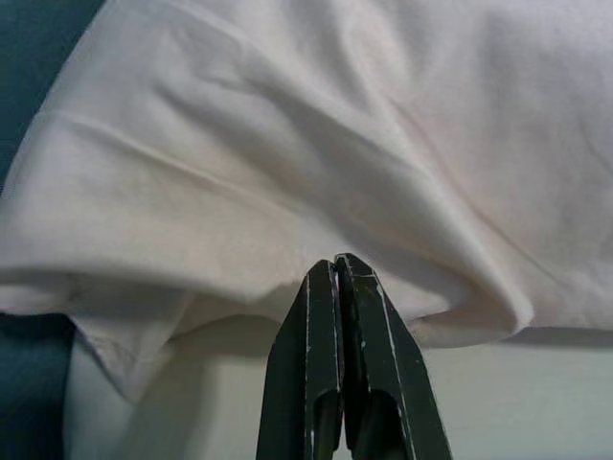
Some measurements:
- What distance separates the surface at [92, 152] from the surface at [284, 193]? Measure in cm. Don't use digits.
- six centimetres
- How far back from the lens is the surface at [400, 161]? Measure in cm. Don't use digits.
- ten centimetres
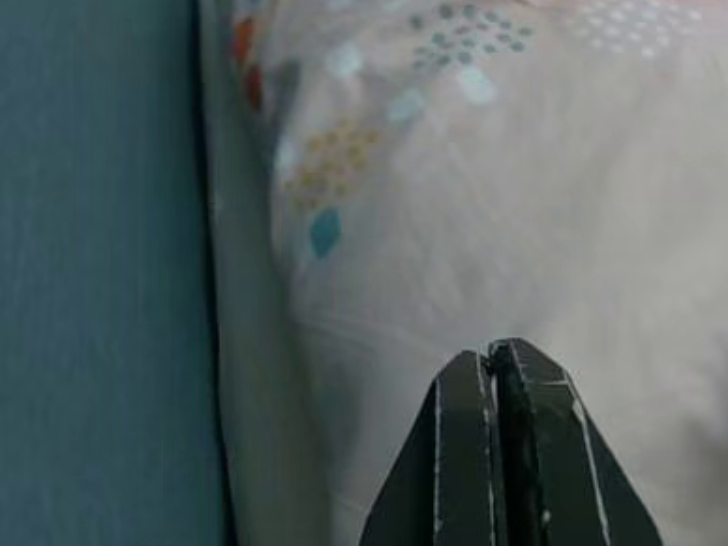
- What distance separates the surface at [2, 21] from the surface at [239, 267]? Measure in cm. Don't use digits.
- twenty-two centimetres
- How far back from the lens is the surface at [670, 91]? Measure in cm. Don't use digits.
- thirty-two centimetres
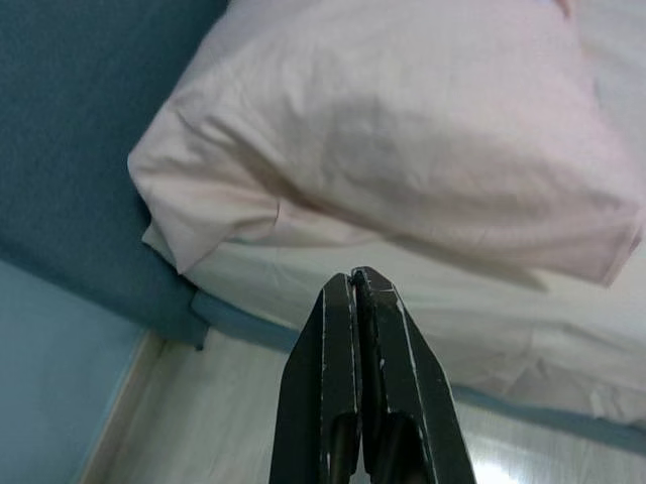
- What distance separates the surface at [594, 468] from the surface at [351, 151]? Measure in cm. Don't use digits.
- sixty-nine centimetres
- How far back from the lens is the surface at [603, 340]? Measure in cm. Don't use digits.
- thirty-two centimetres
